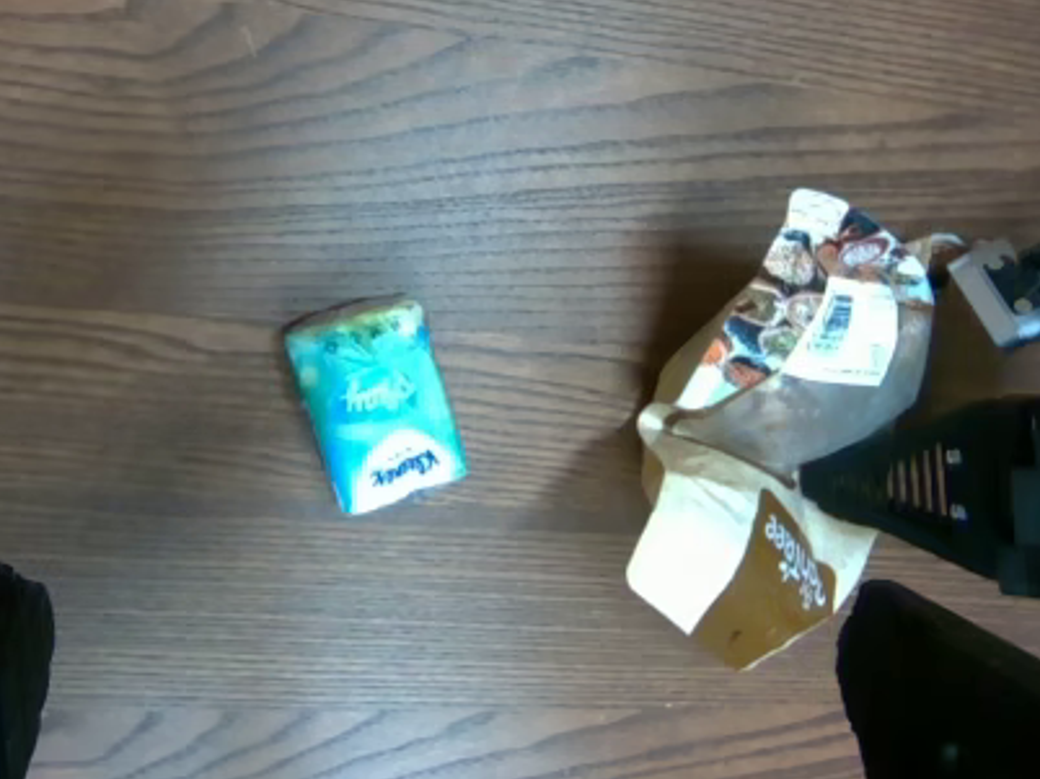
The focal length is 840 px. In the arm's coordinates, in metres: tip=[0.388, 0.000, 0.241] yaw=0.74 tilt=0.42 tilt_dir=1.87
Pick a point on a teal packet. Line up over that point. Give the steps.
Teal packet: pixel (363, 358)
Spot straight below the gripper: (324, 367)
Offset right in the image ≈ 0.014 m
Offset up in the image ≈ 0.003 m
Image right, in the arm's axes = (cos(yaw), sin(yaw)) = (cos(0.74), sin(0.74)) = (0.738, 0.674)
Image up, in the arm's axes = (-sin(yaw), cos(yaw)) = (-0.674, 0.738)
Move = offset right · image right + offset up · image up = 0.014 · (0.738, 0.674) + 0.003 · (-0.674, 0.738) = (0.008, 0.012) m
Target = tip + move = (0.388, 0.000) + (0.008, 0.012) = (0.396, 0.012) m
Length of the move = √(0.008² + 0.012²) = 0.014 m
Lined up before the move (within 0.02 m)? 0.014 < 0.02, so yes
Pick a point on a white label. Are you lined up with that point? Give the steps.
White label: pixel (844, 345)
Spot straight below the gripper: (324, 367)
Offset right in the image ≈ 0.201 m
Offset up in the image ≈ 0.008 m
Image right, in the arm's axes = (cos(yaw), sin(yaw)) = (cos(0.74), sin(0.74)) = (0.738, 0.674)
Image up, in the arm's axes = (-sin(yaw), cos(yaw)) = (-0.674, 0.738)
Move = offset right · image right + offset up · image up = 0.201 · (0.738, 0.674) + 0.008 · (-0.674, 0.738) = (0.143, 0.141) m
Target = tip + move = (0.388, 0.000) + (0.143, 0.141) = (0.531, 0.141) m
Length of the move = √(0.143² + 0.141²) = 0.201 m
Lined up (within 0.02 m)? 0.201 ≥ 0.02, so no
